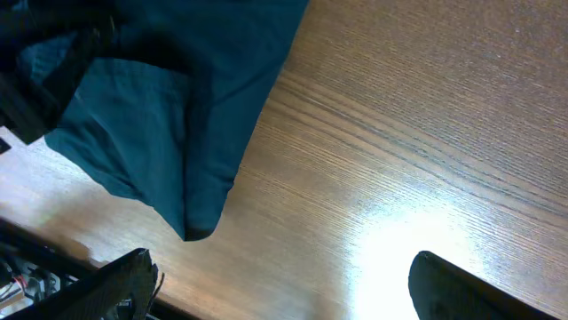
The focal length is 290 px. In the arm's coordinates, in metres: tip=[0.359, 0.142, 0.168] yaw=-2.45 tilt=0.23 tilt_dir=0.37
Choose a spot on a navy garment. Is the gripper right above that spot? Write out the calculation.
Navy garment: pixel (154, 130)
Going straight down, the gripper lands at: (326, 130)
Error right in the image ≈ -0.148 m
Error up in the image ≈ 0.000 m
Image right, in the arm's axes = (cos(yaw), sin(yaw)) = (cos(-2.45), sin(-2.45)) = (-0.770, -0.638)
Image up, in the arm's axes = (-sin(yaw), cos(yaw)) = (0.638, -0.770)
Move = error right × image right + error up × image up = -0.148 × (-0.770, -0.638) + 0.000 × (0.638, -0.770) = (0.114, 0.094) m
New position = tip + move = (0.359, 0.142) + (0.114, 0.094) = (0.473, 0.236) m
Length of the move = √(0.114² + 0.094²) = 0.148 m
Lined up (within 0.02 m)? 0.148 ≥ 0.02, so no
